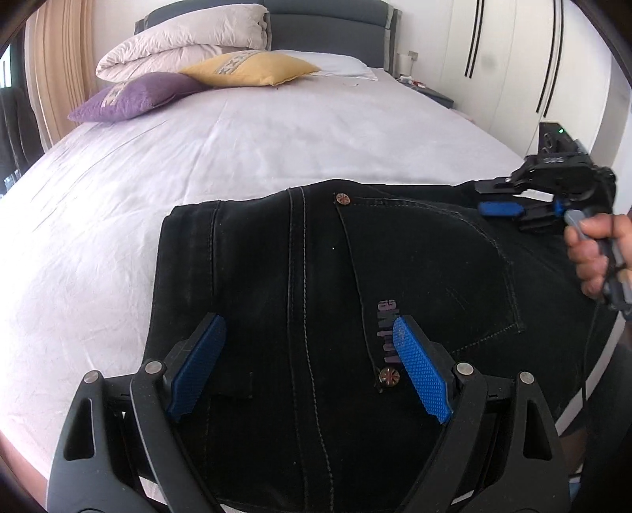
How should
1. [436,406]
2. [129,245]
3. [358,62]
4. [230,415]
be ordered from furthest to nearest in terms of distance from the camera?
1. [358,62]
2. [129,245]
3. [230,415]
4. [436,406]

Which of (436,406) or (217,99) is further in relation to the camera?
(217,99)

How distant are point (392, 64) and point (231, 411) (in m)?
2.221

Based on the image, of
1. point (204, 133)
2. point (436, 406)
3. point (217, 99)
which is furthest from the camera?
point (217, 99)

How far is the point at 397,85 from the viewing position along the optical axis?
1.086 metres

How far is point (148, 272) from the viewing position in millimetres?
219

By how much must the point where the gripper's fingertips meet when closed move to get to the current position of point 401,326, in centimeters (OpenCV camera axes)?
(4.4, -0.3, -2.4)

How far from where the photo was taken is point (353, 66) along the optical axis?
1.158m

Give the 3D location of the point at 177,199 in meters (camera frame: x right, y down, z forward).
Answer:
(-0.185, -0.085, 0.301)

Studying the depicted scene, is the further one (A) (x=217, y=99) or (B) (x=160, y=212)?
(A) (x=217, y=99)

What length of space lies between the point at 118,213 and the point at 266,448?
1.200 ft

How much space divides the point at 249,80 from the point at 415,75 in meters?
1.865

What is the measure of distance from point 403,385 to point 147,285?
0.787 ft

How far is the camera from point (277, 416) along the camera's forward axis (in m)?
0.096

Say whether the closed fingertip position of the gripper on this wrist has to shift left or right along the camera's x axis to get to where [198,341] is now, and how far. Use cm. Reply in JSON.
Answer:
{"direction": "left", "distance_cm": 4.3}

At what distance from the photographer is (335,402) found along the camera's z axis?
0.103 m

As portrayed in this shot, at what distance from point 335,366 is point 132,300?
8.15 inches

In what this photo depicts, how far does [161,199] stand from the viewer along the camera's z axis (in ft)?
0.988

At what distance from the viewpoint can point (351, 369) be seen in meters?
0.113

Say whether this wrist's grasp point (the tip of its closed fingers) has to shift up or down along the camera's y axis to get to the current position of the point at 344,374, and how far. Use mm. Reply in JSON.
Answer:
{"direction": "down", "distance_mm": 23}

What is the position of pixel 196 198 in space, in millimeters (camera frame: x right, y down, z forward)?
(-152, -82, 299)

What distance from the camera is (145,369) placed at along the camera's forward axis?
0.063m

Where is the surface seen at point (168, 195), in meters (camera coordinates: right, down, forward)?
(-0.205, -0.094, 0.306)

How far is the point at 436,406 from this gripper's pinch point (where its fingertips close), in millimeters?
82

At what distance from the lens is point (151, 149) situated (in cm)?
41.2

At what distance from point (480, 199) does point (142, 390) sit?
29.3cm
